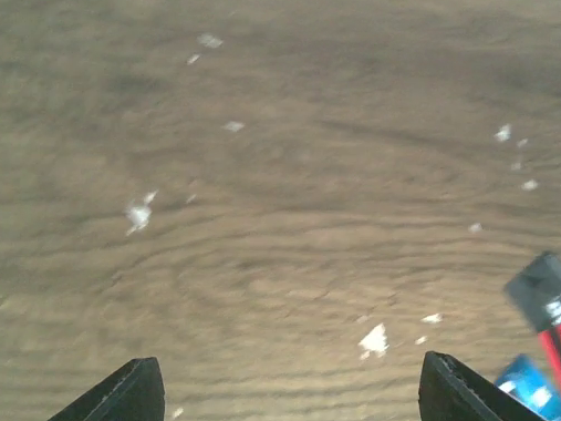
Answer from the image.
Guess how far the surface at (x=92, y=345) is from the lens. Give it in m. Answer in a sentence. The depth is 0.238 m.
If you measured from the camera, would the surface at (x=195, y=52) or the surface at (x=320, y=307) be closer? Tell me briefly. the surface at (x=320, y=307)
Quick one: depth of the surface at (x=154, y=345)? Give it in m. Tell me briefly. 0.243 m or so.
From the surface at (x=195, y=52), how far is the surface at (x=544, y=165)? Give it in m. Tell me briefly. Roughly 0.278 m in a straight line.
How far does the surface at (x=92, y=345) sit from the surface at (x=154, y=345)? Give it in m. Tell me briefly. About 0.033 m, straight-line.
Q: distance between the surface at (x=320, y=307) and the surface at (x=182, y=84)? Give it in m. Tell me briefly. 0.176 m or so.
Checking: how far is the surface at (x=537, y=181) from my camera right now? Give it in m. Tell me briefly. Maybe 0.325 m.
